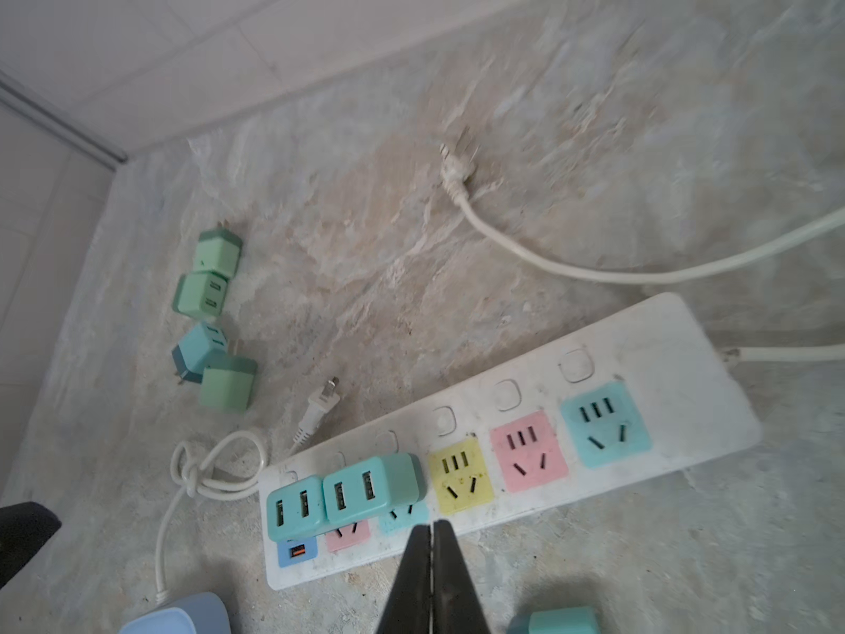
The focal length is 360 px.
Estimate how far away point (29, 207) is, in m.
0.556
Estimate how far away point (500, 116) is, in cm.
31.8
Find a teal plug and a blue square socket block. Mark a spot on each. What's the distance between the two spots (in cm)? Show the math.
Teal plug: pixel (370, 487), depth ≈ 19.4 cm
Blue square socket block: pixel (602, 417), depth ≈ 19.2 cm
Gap across the image ≈ 13.1 cm
Depth gap = 19.4 - 19.2 = 0.2 cm
Distance = sqrt(gap across the image^2 + depth gap^2) = sqrt(13.1^2 + 0.2^2) = 13.1 cm
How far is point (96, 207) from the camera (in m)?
0.627
